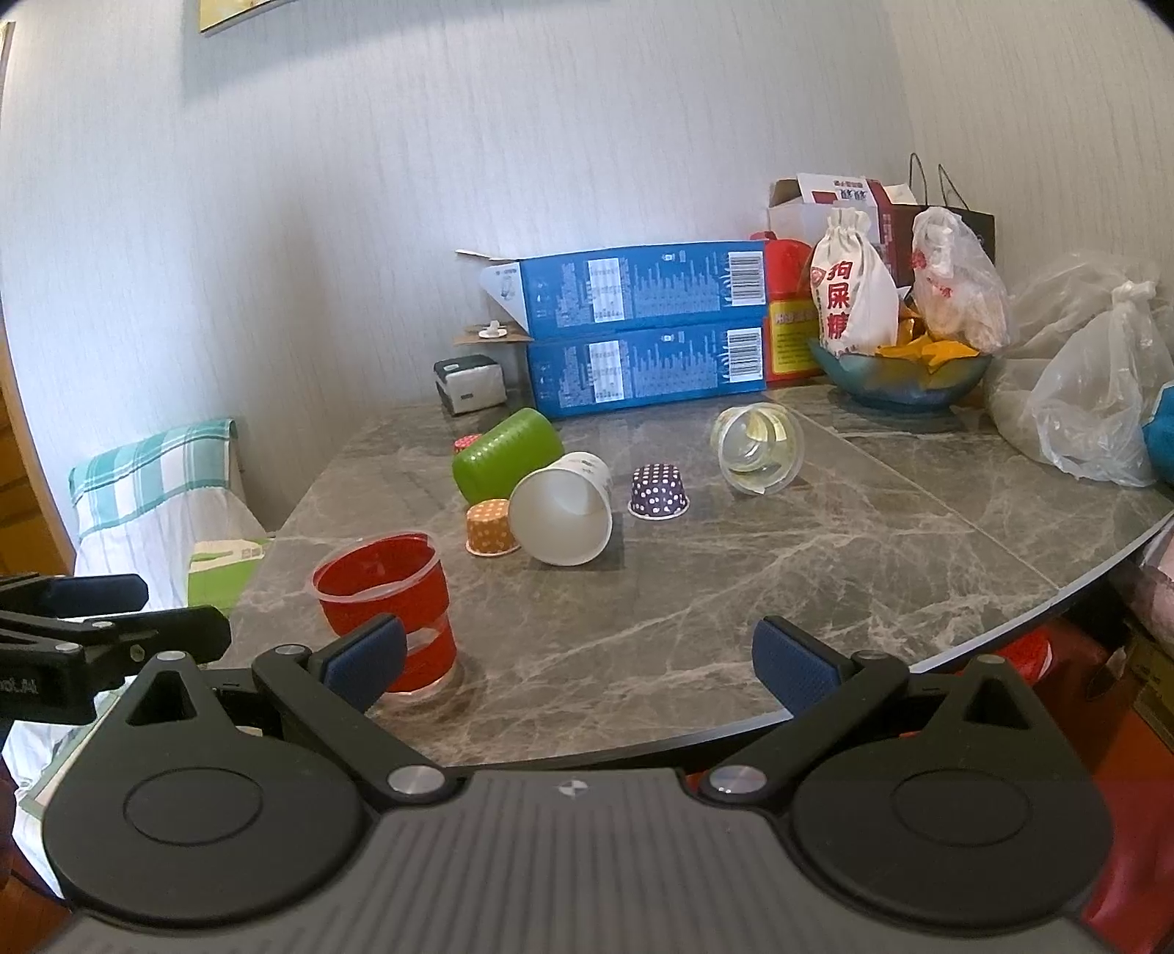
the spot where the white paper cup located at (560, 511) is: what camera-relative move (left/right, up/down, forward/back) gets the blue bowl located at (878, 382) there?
0.348 metres to the left, then 0.133 metres down, then 0.168 metres back
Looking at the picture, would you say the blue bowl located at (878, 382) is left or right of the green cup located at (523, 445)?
right
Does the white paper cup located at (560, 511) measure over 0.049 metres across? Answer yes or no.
yes
